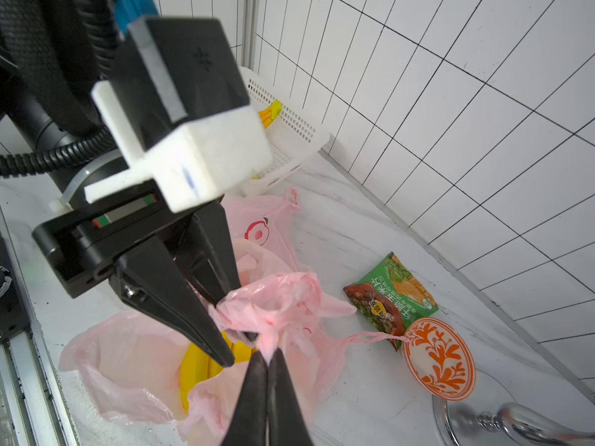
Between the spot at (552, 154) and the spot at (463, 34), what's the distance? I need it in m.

approx 0.226 m

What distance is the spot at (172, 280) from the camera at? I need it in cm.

Around 12.3 cm.

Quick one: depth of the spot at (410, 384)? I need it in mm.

Somewhere near 465 mm.

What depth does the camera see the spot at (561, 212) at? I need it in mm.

Maybe 470 mm.

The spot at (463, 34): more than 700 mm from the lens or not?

No.

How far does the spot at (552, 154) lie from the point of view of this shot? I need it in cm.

The spot at (552, 154) sits about 44.6 cm away.

